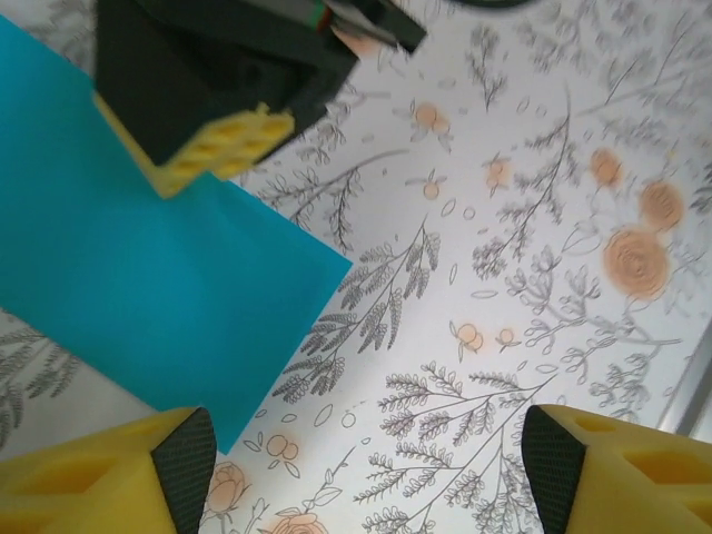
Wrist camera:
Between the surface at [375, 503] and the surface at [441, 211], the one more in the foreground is the surface at [375, 503].
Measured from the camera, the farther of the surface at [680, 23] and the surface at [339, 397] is the surface at [680, 23].
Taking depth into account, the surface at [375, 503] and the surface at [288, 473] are 4.0 cm apart.
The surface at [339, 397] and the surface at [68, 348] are 11.5 cm apart.
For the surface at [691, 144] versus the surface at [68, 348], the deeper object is the surface at [691, 144].
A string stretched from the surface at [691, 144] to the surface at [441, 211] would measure 17.0 cm.
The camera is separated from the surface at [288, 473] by 18.3 cm.
